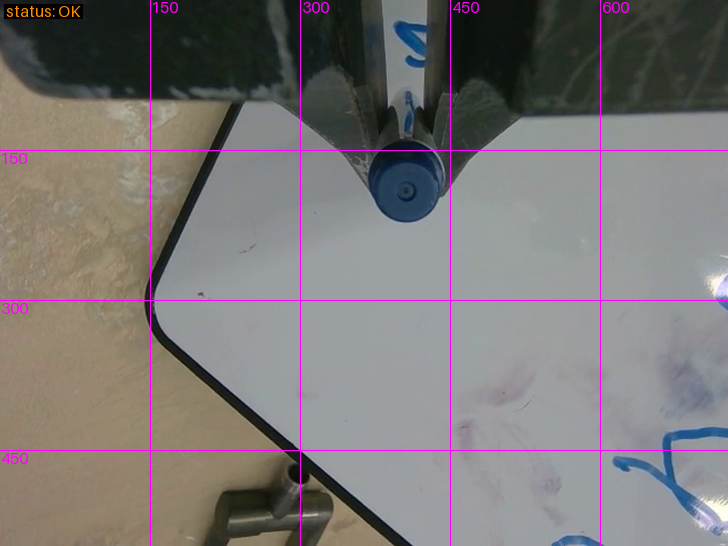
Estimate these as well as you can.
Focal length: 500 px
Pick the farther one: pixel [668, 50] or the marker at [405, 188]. The marker at [405, 188]
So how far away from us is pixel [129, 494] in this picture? 346 mm
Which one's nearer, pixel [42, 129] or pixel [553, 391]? Pixel [553, 391]
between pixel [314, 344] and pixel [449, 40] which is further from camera Pixel [314, 344]
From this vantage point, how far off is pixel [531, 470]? 197 mm
